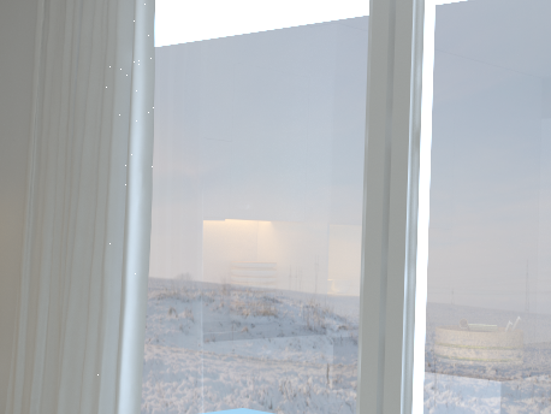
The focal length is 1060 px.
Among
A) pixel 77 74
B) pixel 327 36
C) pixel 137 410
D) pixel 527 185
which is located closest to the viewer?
pixel 527 185

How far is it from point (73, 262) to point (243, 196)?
0.72m

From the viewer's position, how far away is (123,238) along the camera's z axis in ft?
12.4

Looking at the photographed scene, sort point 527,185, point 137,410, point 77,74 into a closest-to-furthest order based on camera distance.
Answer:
point 527,185 → point 137,410 → point 77,74

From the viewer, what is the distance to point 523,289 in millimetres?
2795

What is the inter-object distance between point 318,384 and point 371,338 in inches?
11.3

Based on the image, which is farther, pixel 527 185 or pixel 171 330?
pixel 171 330

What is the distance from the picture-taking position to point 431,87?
3.04 meters

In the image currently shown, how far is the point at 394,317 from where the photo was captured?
3058mm

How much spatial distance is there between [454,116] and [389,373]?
76 cm

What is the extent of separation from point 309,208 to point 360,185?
0.22m

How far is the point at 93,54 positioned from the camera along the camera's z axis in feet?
12.8

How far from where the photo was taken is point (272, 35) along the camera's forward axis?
3.51m

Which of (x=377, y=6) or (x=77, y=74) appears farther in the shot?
(x=77, y=74)

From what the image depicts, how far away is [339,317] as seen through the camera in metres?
3.25

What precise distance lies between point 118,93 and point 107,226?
47cm

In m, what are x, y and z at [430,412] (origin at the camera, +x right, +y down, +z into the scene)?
(0.44, 0.58, 2.99)

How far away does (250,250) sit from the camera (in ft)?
11.6

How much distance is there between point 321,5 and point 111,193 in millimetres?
1015

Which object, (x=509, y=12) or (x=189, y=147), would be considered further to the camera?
(x=189, y=147)

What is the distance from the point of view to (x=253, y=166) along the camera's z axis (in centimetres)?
355

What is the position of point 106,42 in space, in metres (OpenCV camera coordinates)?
(-0.60, -0.59, 3.88)

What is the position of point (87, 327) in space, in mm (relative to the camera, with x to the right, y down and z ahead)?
(-665, 429, 3831)
